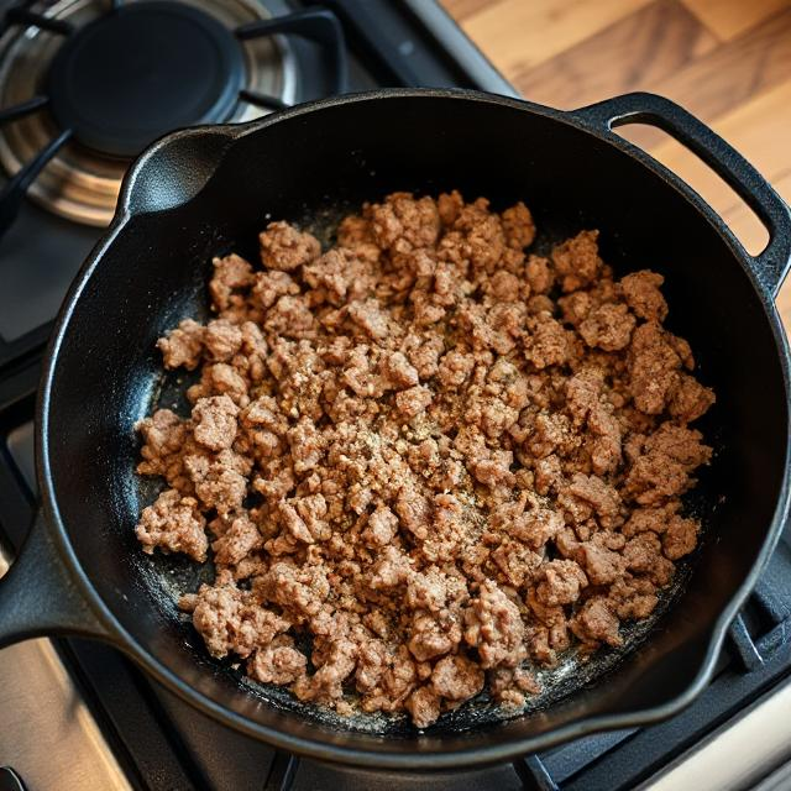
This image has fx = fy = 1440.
Query: how wide would u say the ground beef at 424,454 is
Result: About 7.9 inches
